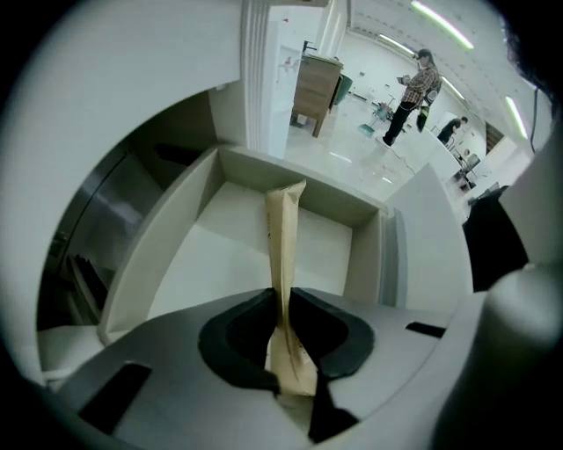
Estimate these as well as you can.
Find the distance between the spot at x=252, y=226 and the camera.
1. 16.7 cm
2. 9.8 cm
=> 1
Let me check the distance from the spot at x=291, y=142 to the spot at x=221, y=160.
1. 59.4 cm
2. 118.7 cm
=> 2
Find the distance between the spot at x=237, y=264 and the camera.
1. 6.7 cm
2. 14.7 cm
=> 2
What's the camera's distance to the spot at x=291, y=142?
1. 308.4 cm
2. 511.3 cm
3. 186.0 cm
4. 112.2 cm
=> 4
Is it the case that the spot at x=368, y=114 lies farther from the camera than the spot at x=176, y=213?
1. No
2. Yes
=> 2
which one is more distant the spot at x=221, y=160 or the spot at x=286, y=322
1. the spot at x=286, y=322
2. the spot at x=221, y=160
=> 2
I'm wondering how far the spot at x=252, y=226 is from the spot at x=176, y=213.
1. 6.3 cm
2. 12.6 cm
3. 17.9 cm
4. 8.9 cm
=> 4
